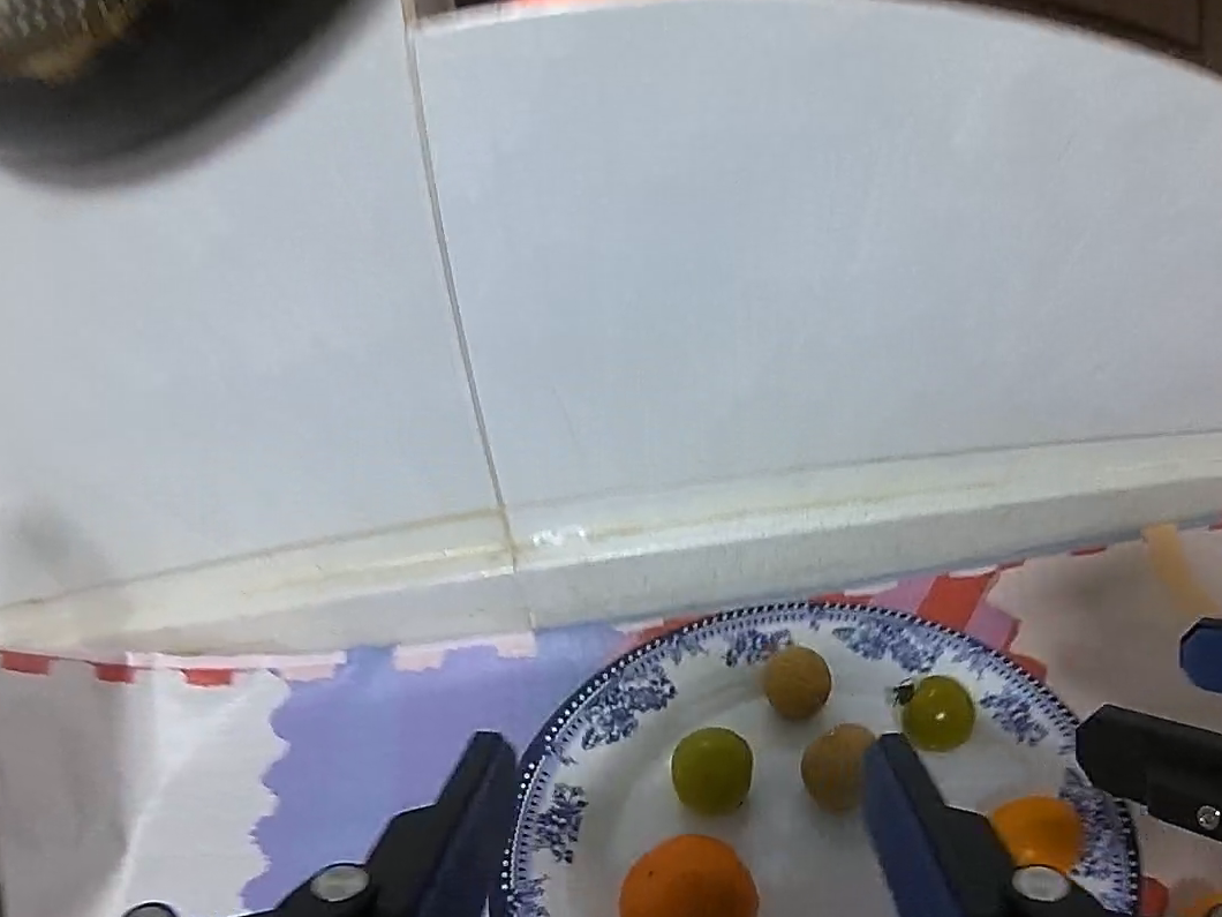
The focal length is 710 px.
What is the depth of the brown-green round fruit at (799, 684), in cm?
26.0
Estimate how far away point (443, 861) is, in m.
0.09
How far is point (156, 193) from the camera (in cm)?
16.2
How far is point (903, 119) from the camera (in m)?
0.19
